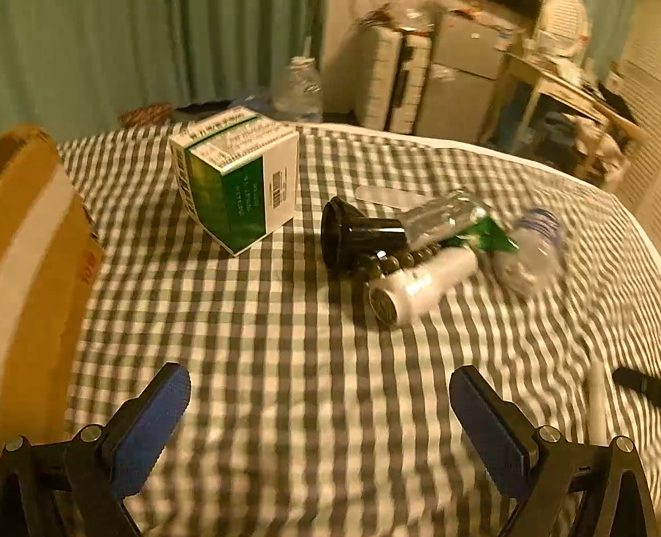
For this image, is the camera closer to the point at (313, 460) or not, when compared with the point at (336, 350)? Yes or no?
Yes.

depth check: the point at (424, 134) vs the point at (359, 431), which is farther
That would be the point at (424, 134).

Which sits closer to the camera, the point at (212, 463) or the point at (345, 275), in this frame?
It's the point at (212, 463).

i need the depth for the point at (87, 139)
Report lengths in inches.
I'd say 12.8 inches.

